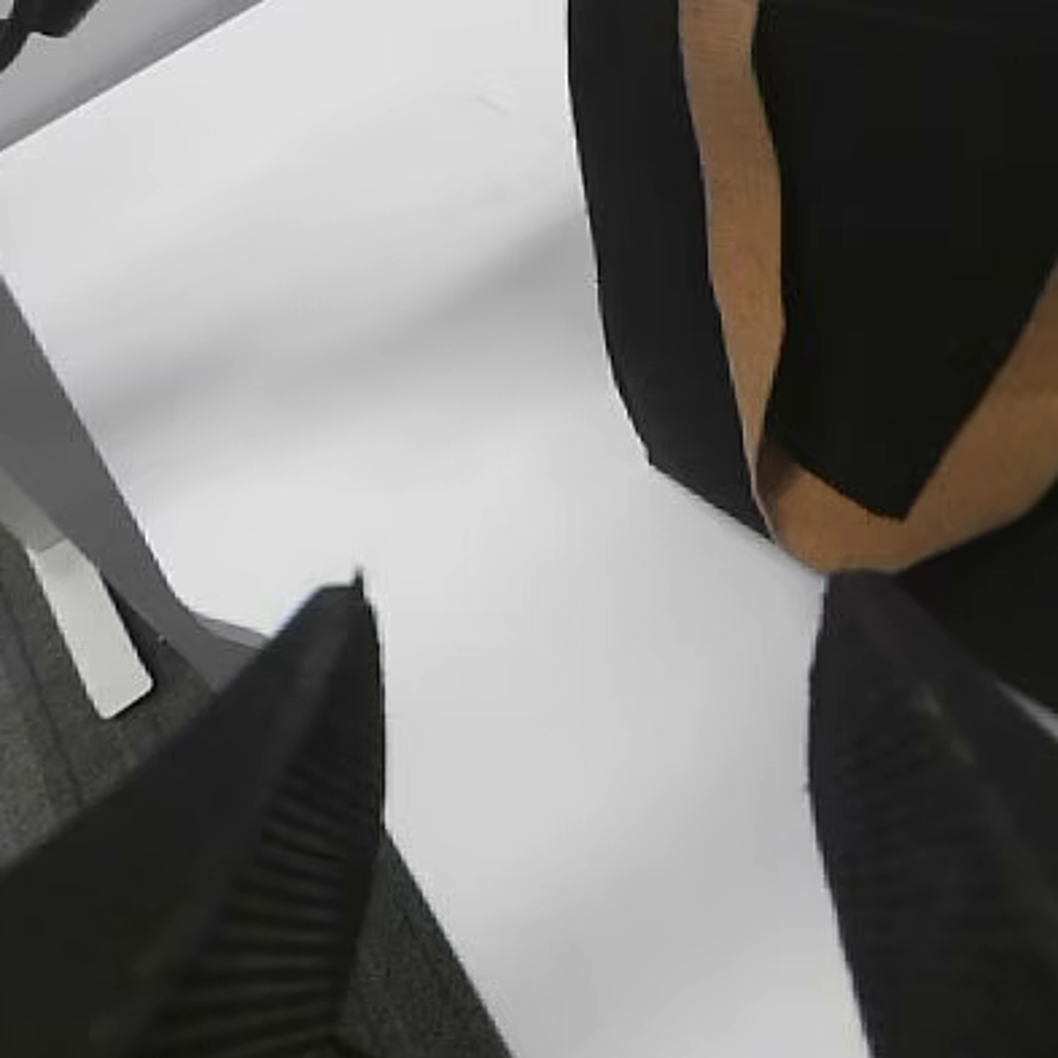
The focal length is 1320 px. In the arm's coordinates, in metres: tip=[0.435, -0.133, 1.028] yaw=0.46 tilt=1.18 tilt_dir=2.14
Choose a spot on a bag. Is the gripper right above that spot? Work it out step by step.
Bag: at (957, 168)
Going straight down, the gripper lands: below the image
Error right in the image ~ 0.063 m
Error up in the image ~ 0.174 m
Image right, in the arm's axes = (cos(yaw), sin(yaw)) = (cos(0.46), sin(0.46)) = (0.896, 0.444)
Image up, in the arm's axes = (-sin(yaw), cos(yaw)) = (-0.444, 0.896)
Move = error right * image right + error up * image up = 0.063 * (0.896, 0.444) + 0.174 * (-0.444, 0.896) = (-0.021, 0.184) m
Target = tip + move = (0.435, -0.133) + (-0.021, 0.184) = (0.414, 0.051) m
Length of the move = sqrt((-0.021)**2 + 0.184**2) = 0.185 m
Lined up (within 0.02 m)? 0.185 >= 0.02, so no
